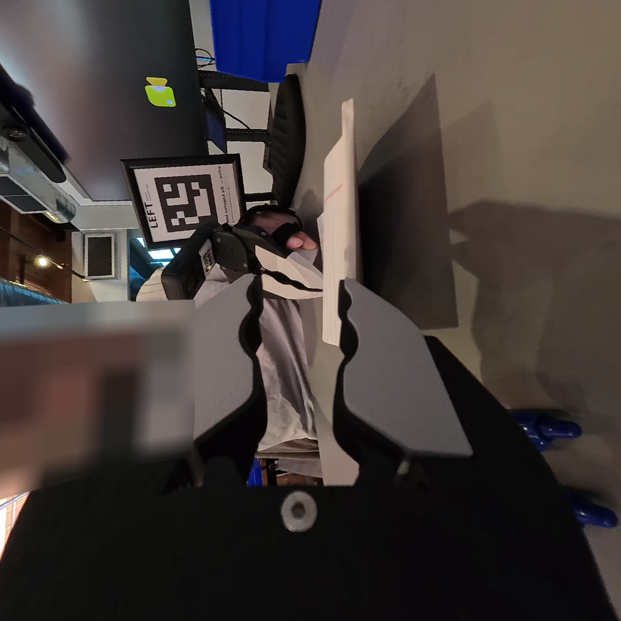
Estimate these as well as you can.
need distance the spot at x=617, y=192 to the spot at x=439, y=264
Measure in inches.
3.0in
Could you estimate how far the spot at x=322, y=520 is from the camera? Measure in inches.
1.9in
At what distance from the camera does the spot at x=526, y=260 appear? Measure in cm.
11.3cm
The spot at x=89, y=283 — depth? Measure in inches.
180.5in
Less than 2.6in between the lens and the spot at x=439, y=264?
no
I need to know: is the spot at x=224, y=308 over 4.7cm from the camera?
yes
